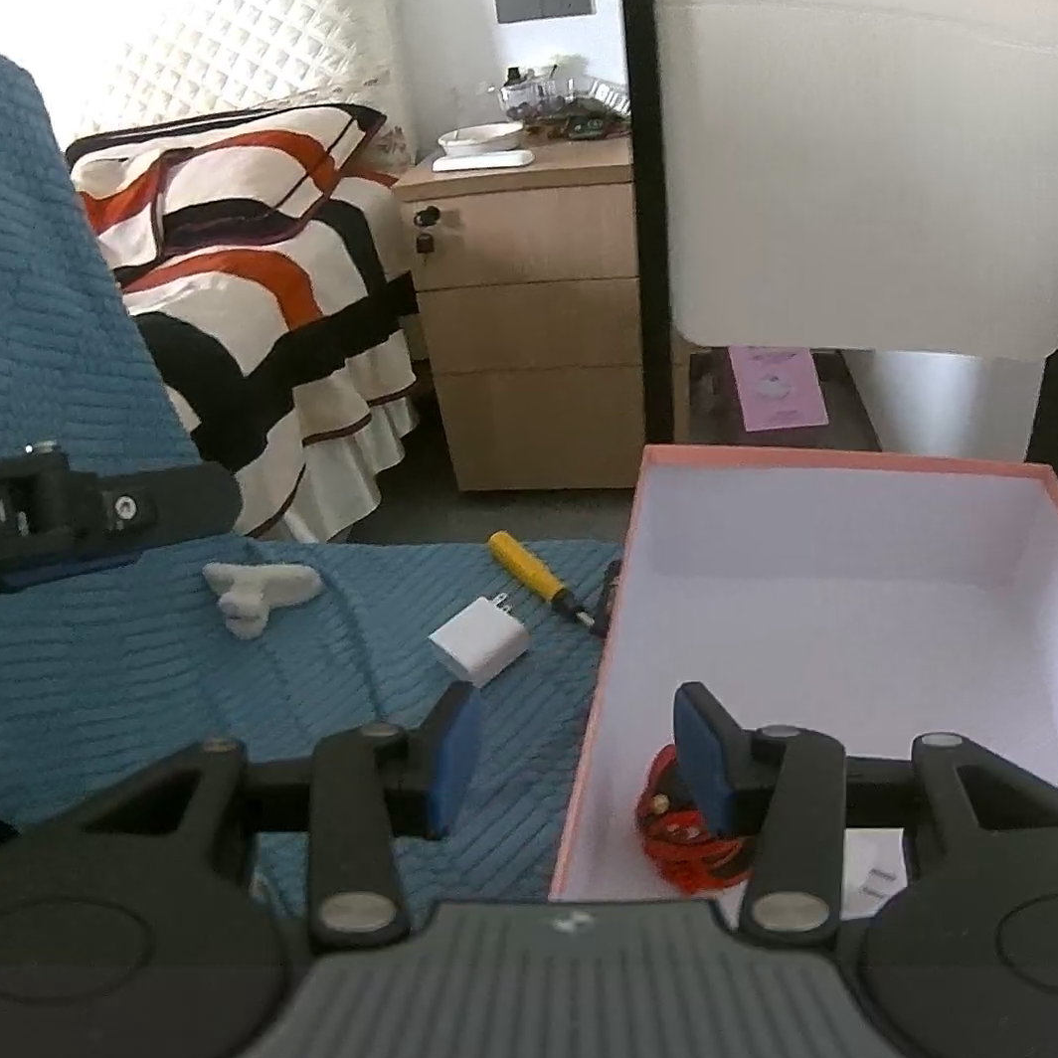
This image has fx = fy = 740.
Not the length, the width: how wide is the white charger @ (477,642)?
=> It's about 5.7cm across.
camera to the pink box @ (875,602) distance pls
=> Maybe 52.1cm.
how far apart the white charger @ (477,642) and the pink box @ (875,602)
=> 29.3cm or so.
